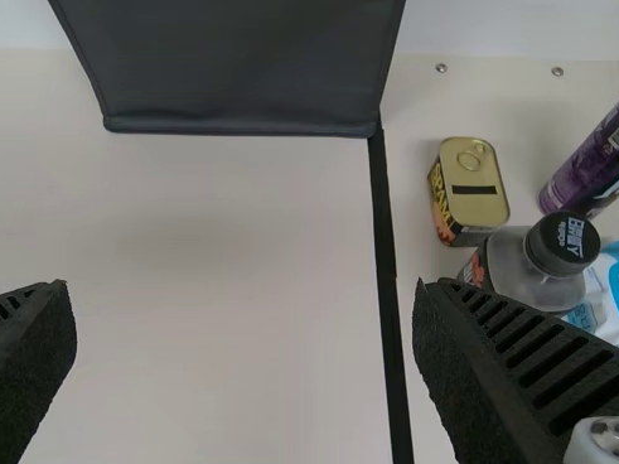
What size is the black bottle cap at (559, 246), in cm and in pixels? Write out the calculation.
Actual size: about 4.5 cm
Edge pixels: (538, 266), (589, 220)
Size in the image = sqrt((589 - 538)^2 + (266 - 220)^2) = 69 px
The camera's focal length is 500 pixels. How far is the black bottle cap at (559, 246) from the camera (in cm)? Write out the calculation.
Distance from the camera = focal length * actual size / size in the image = 500 * 4.5 / 69 = 32.6 cm
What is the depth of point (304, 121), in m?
0.534
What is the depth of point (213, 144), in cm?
53.8
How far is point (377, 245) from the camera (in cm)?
49.0
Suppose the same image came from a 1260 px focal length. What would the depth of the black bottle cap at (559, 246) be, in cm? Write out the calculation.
Distance from the camera = focal length * actual size / size in the image = 1260 * 4.5 / 69 = 82.2 cm
